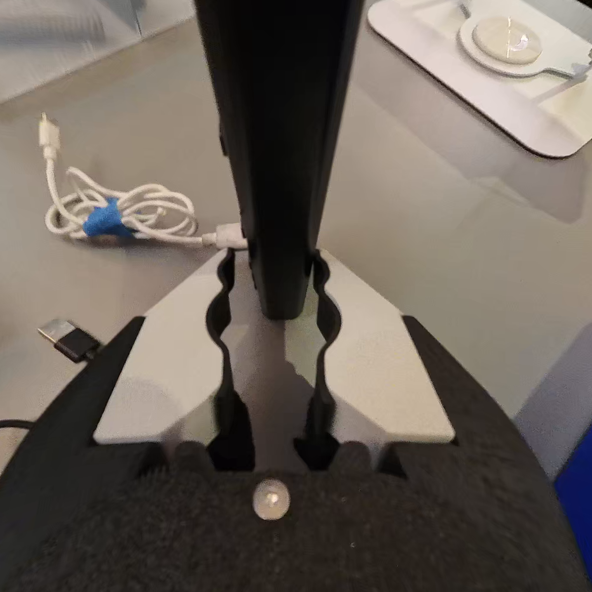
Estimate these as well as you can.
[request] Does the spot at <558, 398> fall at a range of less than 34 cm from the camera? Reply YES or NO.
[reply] YES
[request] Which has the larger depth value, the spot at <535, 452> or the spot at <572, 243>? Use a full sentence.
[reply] Of the two, the spot at <535, 452> and the spot at <572, 243>, the farther is the spot at <572, 243>.
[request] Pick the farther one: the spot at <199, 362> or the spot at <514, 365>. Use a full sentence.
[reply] Measured from the camera, the farther of the spot at <199, 362> and the spot at <514, 365> is the spot at <514, 365>.
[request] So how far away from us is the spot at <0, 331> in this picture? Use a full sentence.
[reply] From the lens, the spot at <0, 331> is about 16.2 cm away.
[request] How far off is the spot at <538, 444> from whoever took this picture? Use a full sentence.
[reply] The spot at <538, 444> lies at roughly 18.3 cm from the camera.
